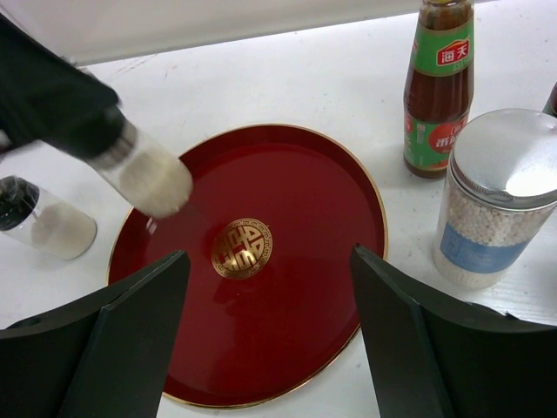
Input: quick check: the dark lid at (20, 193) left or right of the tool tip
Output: Left.
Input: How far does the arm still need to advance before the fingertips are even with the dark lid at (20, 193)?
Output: 17.0 cm.
